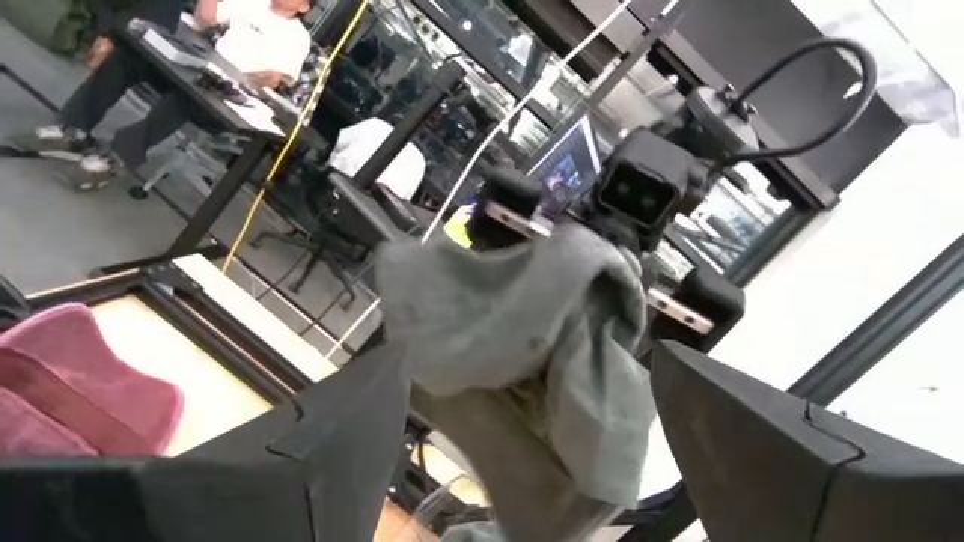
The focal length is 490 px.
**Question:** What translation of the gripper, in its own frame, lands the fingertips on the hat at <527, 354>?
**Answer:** Right by 1.0 cm; down by 6.7 cm; forward by 12.3 cm

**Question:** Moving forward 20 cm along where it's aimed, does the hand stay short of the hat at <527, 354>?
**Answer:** No

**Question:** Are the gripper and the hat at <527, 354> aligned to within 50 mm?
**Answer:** No

